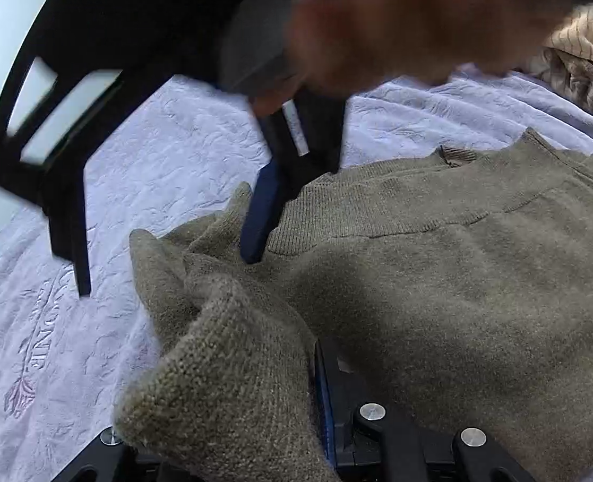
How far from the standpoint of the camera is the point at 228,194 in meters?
0.317

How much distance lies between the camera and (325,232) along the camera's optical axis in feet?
0.847

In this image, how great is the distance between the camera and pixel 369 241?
0.241 m

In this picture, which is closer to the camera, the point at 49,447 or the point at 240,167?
the point at 49,447

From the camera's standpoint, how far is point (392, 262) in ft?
0.732

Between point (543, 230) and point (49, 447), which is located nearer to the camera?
point (49, 447)

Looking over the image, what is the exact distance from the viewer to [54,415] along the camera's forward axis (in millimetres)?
177

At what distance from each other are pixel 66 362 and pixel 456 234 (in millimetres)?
335

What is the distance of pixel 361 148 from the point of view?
0.352m

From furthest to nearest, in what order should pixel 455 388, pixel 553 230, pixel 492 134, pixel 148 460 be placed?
pixel 492 134
pixel 553 230
pixel 455 388
pixel 148 460

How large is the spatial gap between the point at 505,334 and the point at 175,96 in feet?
2.225

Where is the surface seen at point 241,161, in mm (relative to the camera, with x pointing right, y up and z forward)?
(-62, 90, 359)

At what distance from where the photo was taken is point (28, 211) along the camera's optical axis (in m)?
0.478

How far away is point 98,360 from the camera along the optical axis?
20.9cm

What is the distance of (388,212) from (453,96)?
0.282 metres

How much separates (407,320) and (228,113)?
16.64 inches

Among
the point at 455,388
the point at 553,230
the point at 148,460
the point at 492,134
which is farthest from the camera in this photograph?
the point at 492,134

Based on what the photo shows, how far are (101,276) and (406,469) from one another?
0.313 meters

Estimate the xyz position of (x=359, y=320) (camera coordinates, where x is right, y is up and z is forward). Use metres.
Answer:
(0.039, -0.049, 0.194)

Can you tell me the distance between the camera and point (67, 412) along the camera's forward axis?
17.8cm

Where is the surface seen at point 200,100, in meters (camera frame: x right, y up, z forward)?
(-0.178, 0.265, 0.556)

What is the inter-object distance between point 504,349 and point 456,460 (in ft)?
0.439

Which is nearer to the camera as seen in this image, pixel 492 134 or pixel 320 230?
pixel 320 230
